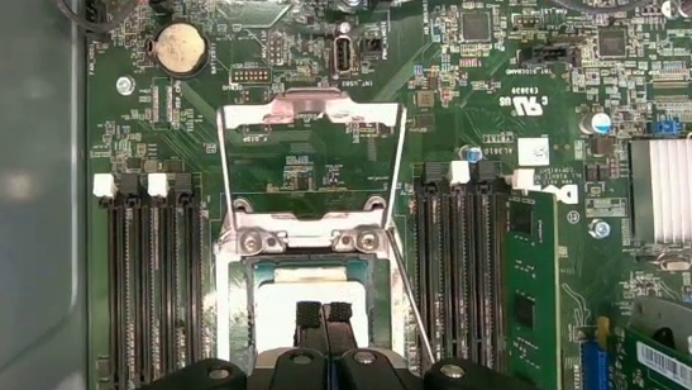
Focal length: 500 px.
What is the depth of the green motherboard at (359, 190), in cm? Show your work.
Actual size ≈ 21.9 cm
Endpoints: (92, 193), (648, 188)
Apparent size = √((648 - 92)² + (193 - 188)²) = 556 px
Depth = focal length × actual size / apparent size = 500 × 21.9 / 556 = 19.7 cm
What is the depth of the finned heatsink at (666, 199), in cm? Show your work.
Actual size ≈ 4.1 cm
Endpoints: (666, 139), (666, 243)
Apparent size = 243 - 139 = 104 px
Depth = focal length × actual size / apparent size = 500 × 4.1 / 104 = 19.7 cm
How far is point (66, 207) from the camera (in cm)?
19.3
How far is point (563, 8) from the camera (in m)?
0.211
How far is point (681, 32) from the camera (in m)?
0.211
